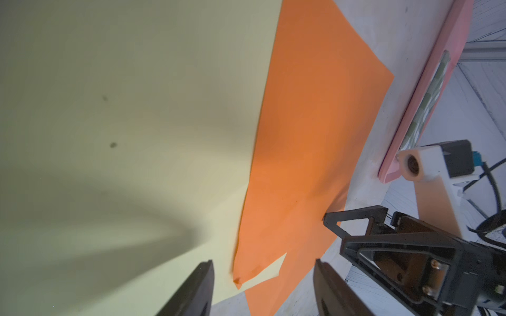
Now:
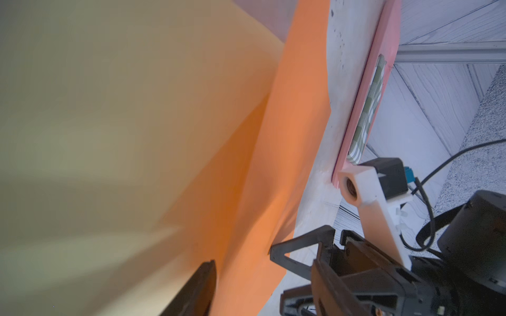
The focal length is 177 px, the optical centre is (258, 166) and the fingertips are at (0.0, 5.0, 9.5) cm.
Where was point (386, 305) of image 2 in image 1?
[443, 257]
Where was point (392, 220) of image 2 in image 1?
[454, 197]
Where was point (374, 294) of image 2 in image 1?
[432, 246]
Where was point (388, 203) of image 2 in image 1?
[451, 179]
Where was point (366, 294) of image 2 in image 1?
[423, 245]
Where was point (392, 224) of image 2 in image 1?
[454, 200]
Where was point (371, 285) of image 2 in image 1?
[429, 239]
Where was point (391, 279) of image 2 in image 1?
[450, 238]
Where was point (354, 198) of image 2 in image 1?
[414, 174]
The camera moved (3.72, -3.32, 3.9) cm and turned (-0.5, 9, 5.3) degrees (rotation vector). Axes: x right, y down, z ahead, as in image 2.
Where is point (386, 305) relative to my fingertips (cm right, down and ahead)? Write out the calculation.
Match in image 1: (443, 257)
Lens distortion: small
Without the rotation = (443, 257) rotated by (0.5, -9, -5.3) degrees = (398, 229)
Disparity in y = 229 - 305 = -76 px
Pixels from centre = 229 - 166 = 63 px
Depth = (focal length × move down - pixels from centre × move ahead) / disparity = (177 × (-3.32) - 63 × 3.9) / (-76) = (-587.64 - 245.7) / (-76) = -833.34 / (-76) = 11.0 cm
Right of the camera ≈ 7.9 cm
Down from the camera ≈ 8.1 cm
Offset = (right, down, depth) - fingertips = (7.9, 8.1, 11.0) - (0.0, 5.0, 9.5) = (7.9, 3.1, 1.5) cm
Would the fingertips close on that exact spot? no
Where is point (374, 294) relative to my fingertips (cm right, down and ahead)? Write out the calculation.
Match in image 1: (432, 246)
Lens distortion: small
Without the rotation = (432, 246) rotated by (0.5, -9, -5.3) degrees = (389, 221)
Disparity in y = 221 - 294 = -73 px
Pixels from centre = 221 - 166 = 55 px
Depth = (focal length × move down - pixels from centre × move ahead) / disparity = (177 × (-3.32) - 55 × 3.9) / (-73) = (-587.64 - 214.5) / (-73) = -802.14 / (-73) = 11.0 cm
Right of the camera ≈ 7.2 cm
Down from the camera ≈ 7.5 cm
Offset = (right, down, depth) - fingertips = (7.2, 7.5, 11.0) - (0.0, 5.0, 9.5) = (7.2, 2.5, 1.5) cm
Would the fingertips close on that exact spot? no
